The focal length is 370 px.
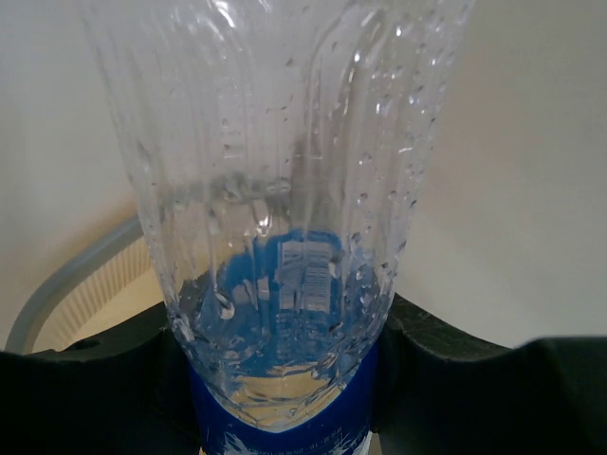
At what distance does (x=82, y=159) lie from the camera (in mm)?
205

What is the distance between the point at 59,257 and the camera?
239mm

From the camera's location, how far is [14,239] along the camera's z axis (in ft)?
0.660

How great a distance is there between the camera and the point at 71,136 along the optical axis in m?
0.186

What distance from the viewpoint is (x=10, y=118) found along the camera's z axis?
150 mm

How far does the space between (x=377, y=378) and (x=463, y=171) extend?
0.434 metres

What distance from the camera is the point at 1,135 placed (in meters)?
0.151

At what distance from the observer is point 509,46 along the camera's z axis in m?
0.376

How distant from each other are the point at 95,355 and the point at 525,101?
458mm

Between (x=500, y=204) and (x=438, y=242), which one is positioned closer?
(x=500, y=204)

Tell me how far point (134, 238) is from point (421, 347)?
0.847 ft

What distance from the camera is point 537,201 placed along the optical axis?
1.451ft

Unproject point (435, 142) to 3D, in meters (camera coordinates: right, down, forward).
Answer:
(0.170, -0.118, 0.484)

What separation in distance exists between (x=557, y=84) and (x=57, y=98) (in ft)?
1.402

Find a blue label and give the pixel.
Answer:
(285, 444)

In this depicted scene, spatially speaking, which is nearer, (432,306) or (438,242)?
(438,242)

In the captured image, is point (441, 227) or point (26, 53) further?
point (441, 227)

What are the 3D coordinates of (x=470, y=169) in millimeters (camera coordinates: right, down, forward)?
(210, -81, 472)
